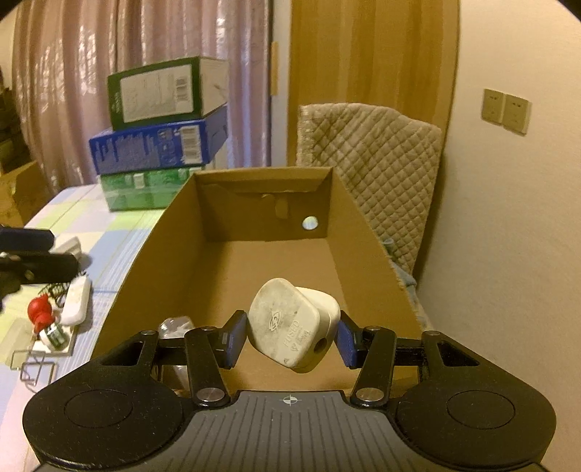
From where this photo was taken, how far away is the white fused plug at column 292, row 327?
I'd estimate 11.9 centimeters.
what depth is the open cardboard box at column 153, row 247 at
It's roughly 24.5 centimeters from the lens.
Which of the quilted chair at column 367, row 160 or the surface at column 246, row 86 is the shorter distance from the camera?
The quilted chair at column 367, row 160 is closer to the camera.
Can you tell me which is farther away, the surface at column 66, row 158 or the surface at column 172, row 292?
That would be the surface at column 66, row 158.
